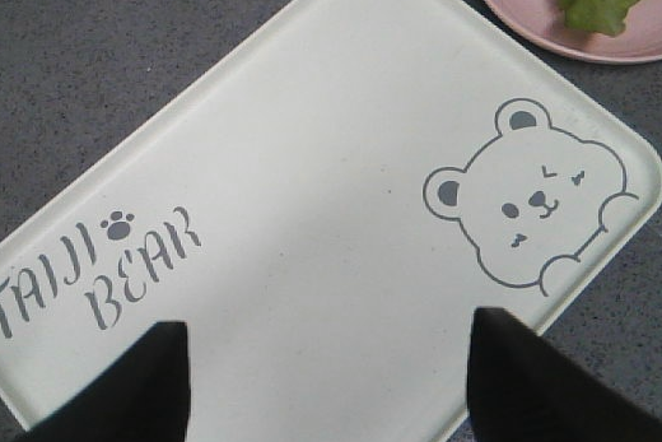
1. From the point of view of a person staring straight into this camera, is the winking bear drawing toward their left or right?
left
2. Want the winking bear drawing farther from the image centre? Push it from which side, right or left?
left
